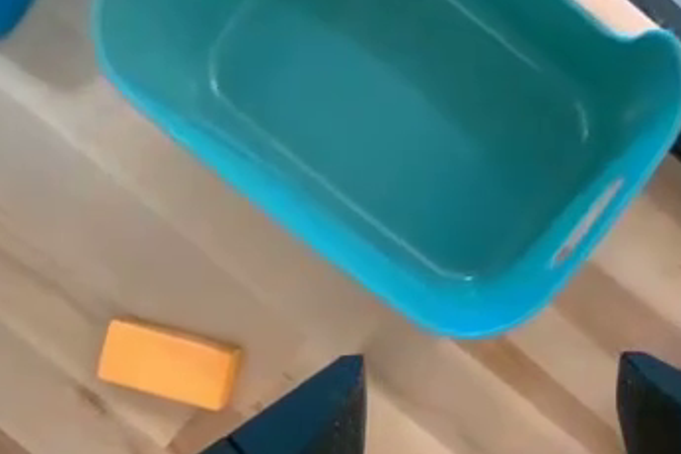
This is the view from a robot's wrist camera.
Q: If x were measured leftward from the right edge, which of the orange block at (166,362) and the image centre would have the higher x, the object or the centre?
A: the object
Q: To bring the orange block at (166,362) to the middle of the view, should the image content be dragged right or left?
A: right
